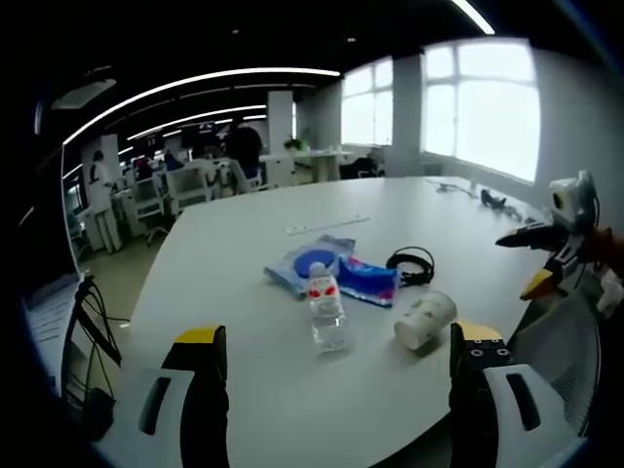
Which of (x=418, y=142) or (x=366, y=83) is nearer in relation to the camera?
(x=418, y=142)

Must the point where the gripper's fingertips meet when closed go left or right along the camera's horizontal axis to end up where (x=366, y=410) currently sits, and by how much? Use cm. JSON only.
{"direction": "right", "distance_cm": 4.4}

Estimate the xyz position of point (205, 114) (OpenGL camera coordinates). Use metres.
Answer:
(-3.541, 3.488, -4.184)

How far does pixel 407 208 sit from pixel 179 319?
85.7 cm

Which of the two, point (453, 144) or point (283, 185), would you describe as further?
point (283, 185)

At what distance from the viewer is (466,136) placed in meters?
1.94

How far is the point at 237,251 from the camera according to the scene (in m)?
0.52

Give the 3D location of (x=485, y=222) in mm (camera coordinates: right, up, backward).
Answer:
(661, 72, -713)

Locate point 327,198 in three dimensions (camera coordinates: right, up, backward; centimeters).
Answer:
(-2.2, 18.7, -93.4)

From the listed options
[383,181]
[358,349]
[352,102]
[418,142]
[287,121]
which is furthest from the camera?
[287,121]

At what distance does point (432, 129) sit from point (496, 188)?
123.2cm

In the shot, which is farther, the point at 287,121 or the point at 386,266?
the point at 287,121

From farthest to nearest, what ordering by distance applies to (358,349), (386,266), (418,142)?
(418,142), (386,266), (358,349)

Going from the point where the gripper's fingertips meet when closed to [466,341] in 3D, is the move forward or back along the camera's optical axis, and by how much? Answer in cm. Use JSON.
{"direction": "back", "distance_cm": 4.8}

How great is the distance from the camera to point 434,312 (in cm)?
25.6

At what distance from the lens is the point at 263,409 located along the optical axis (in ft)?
0.59

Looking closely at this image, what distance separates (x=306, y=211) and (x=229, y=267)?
0.40 metres

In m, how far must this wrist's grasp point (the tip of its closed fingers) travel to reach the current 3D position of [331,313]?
0.18

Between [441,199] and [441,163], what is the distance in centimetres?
185.1

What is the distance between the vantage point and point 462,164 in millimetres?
2098

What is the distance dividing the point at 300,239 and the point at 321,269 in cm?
20.4

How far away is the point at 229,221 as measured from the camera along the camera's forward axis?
0.70 metres

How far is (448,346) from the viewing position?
259 millimetres

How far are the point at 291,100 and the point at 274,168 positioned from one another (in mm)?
3415

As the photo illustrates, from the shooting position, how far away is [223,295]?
36.5 cm

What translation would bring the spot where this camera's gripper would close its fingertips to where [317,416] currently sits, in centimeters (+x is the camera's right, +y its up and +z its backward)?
(-1.5, -16.2, -5.5)

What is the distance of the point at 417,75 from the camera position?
213.9cm
